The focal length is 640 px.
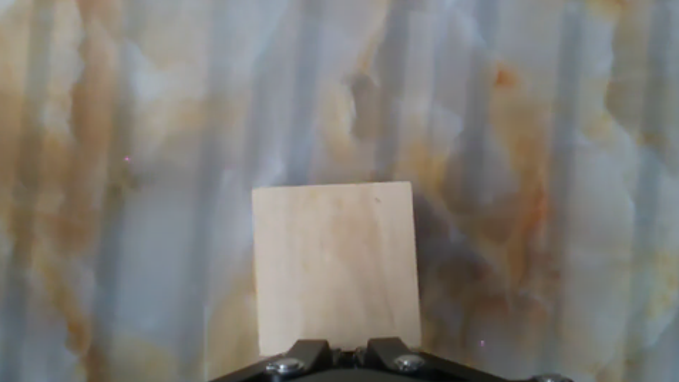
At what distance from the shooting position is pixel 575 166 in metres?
0.289

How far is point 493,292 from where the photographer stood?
0.954ft

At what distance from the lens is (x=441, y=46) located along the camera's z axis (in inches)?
11.39

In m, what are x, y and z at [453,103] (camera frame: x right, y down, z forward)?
(0.052, -0.040, 0.290)

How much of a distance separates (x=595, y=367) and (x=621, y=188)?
8.1 cm

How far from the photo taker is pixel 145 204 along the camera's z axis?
29.2 centimetres

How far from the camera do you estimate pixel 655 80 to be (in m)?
0.288

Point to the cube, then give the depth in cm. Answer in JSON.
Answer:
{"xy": [333, 265], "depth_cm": 20.1}

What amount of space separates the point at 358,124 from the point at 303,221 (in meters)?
0.097

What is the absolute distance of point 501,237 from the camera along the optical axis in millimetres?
290

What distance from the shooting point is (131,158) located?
292mm

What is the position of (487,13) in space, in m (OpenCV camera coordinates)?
(0.067, -0.081, 0.289)

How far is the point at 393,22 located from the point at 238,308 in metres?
0.147

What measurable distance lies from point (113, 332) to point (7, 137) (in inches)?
3.90

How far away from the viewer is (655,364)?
0.290 m
